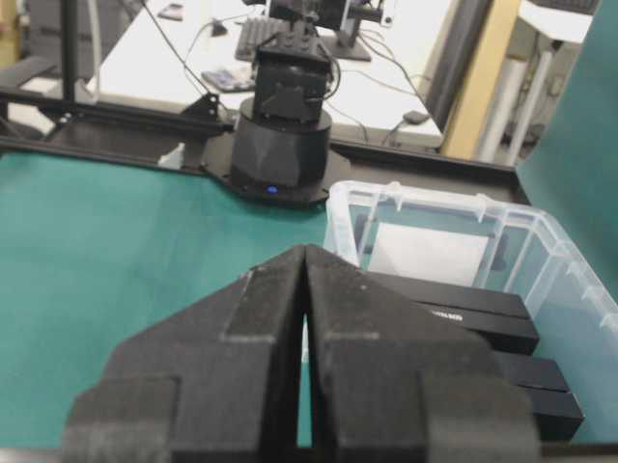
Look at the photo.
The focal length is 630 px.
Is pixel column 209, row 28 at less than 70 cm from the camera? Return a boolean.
false
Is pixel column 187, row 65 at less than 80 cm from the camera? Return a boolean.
false
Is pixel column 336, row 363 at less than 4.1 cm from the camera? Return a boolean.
false
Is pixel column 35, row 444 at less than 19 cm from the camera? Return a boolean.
false
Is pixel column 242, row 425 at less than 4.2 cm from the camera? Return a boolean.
false
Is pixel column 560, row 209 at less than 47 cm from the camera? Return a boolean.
false
